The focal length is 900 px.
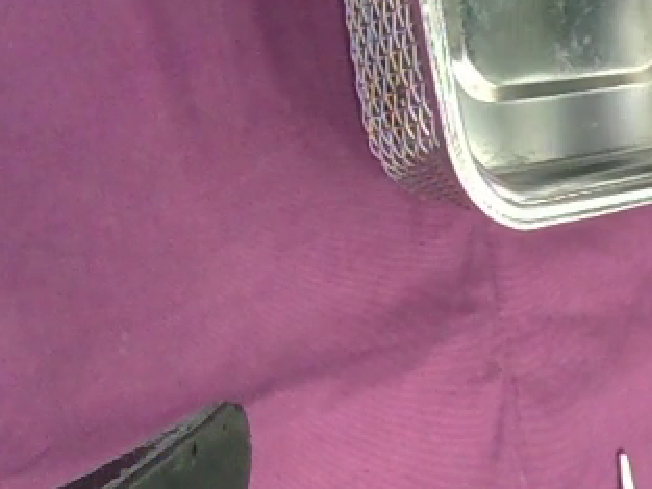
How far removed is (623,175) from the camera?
26.9 cm

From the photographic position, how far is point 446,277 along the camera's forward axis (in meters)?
0.309

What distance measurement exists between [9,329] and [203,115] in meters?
0.080

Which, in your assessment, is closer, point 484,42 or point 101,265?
point 101,265

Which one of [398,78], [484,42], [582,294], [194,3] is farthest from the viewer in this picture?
[582,294]

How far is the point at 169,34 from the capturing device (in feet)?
0.902

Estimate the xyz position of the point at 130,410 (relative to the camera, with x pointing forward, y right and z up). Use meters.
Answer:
(0.274, -0.055, -0.048)

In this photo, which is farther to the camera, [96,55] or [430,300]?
[430,300]

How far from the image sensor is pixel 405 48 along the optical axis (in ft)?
0.798

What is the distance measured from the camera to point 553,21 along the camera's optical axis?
312 mm

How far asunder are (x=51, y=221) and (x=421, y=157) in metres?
0.102

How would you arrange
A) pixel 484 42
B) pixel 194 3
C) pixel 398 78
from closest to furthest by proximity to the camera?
pixel 398 78 < pixel 194 3 < pixel 484 42

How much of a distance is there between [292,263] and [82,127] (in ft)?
0.230

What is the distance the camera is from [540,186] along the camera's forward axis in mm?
258

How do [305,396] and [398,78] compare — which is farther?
[305,396]

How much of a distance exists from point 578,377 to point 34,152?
19.8 centimetres

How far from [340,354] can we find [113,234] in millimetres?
78

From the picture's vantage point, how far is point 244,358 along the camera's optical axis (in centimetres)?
28.5

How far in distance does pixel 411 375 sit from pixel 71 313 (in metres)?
0.107

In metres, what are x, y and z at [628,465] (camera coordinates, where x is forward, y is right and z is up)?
(0.340, 0.120, -0.088)

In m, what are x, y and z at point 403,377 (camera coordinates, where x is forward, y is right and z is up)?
(0.304, 0.026, -0.045)

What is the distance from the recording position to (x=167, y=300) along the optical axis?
277mm

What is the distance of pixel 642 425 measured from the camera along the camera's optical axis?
343 mm
